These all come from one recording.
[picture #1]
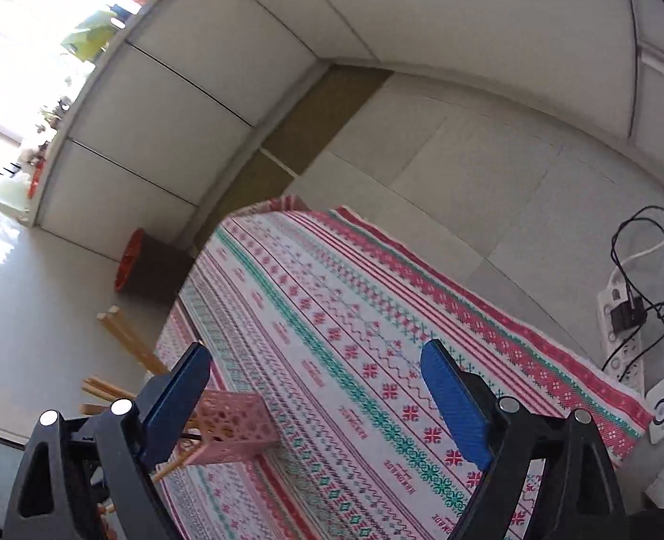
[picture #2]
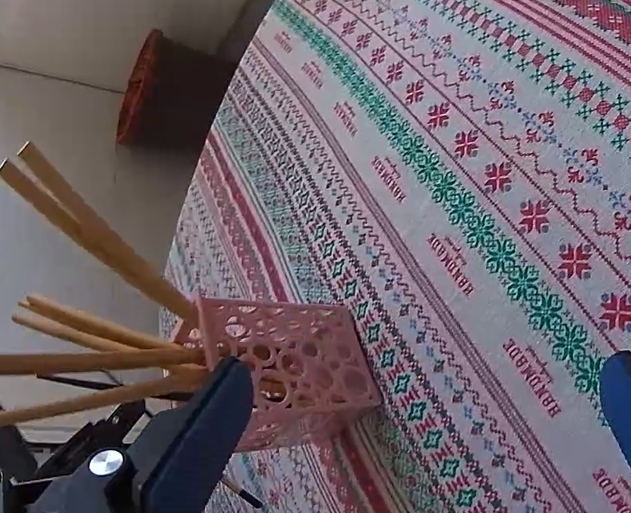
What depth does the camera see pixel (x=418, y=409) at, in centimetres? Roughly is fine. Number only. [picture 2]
24
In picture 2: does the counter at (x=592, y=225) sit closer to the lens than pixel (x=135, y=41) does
yep
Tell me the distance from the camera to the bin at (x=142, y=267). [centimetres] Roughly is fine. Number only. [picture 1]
85
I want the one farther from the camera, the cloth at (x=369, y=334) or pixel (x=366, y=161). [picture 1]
pixel (x=366, y=161)
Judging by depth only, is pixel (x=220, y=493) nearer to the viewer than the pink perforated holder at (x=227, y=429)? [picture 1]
nope
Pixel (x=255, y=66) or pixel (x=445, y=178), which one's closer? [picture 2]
pixel (x=445, y=178)
